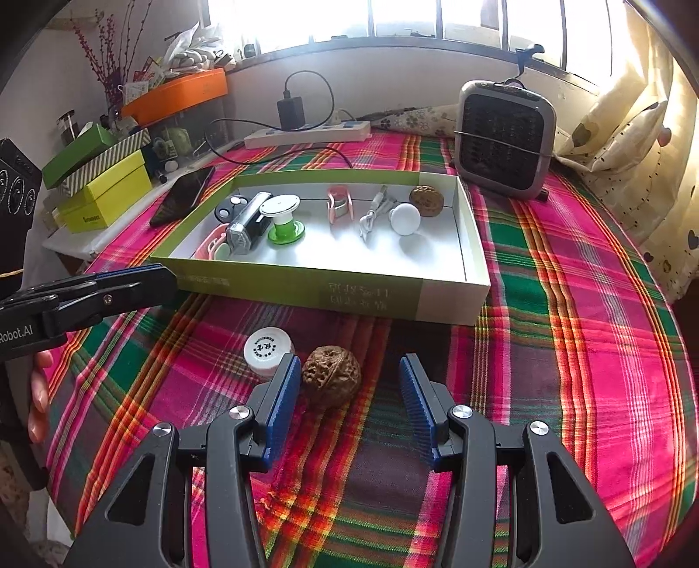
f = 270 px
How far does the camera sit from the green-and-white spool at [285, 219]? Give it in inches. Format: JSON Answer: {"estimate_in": 8.3}
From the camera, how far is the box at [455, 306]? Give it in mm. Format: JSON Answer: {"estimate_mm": 141}
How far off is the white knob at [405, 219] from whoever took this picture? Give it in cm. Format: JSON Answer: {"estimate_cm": 20.4}
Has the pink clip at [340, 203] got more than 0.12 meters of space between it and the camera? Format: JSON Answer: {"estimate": true}
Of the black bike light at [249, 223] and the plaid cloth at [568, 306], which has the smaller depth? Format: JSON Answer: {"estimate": "plaid cloth"}
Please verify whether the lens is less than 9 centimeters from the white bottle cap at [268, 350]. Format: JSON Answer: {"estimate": false}
